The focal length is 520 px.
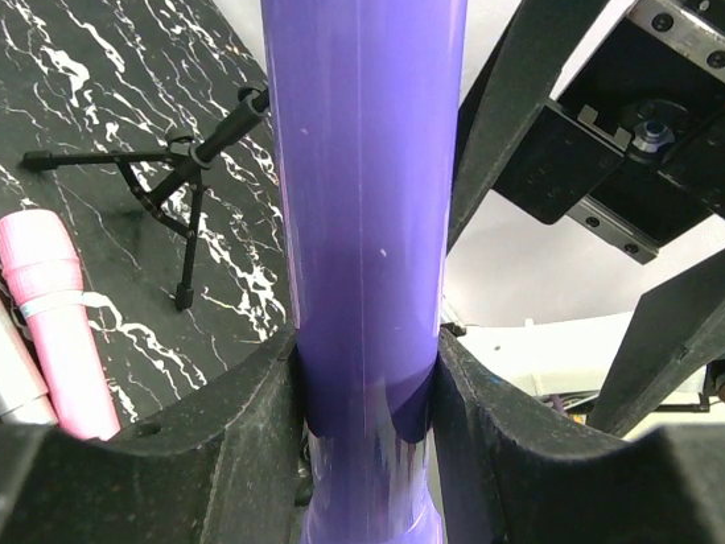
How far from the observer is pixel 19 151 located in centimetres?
39.9

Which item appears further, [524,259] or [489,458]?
[524,259]

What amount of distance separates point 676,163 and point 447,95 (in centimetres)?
13.3

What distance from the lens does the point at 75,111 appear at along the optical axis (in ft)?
1.470

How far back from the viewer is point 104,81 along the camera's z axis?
19.04 inches

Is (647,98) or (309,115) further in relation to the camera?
(647,98)

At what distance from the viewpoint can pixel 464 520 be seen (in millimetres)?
87

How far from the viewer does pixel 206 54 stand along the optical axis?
0.606 meters

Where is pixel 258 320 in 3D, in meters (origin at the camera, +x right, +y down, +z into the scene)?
(-0.102, 0.047, 0.512)

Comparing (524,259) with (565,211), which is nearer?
(565,211)

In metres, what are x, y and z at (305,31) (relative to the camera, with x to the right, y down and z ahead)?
(-0.008, -0.034, 0.072)

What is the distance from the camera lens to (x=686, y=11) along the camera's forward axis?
14.7cm

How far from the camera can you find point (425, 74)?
0.075 metres

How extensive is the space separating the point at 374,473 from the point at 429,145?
76 mm

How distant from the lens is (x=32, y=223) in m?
0.345

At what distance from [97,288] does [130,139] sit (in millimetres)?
156

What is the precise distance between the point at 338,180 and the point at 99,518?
0.055 m

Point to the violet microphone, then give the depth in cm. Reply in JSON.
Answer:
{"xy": [365, 218], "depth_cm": 8.4}
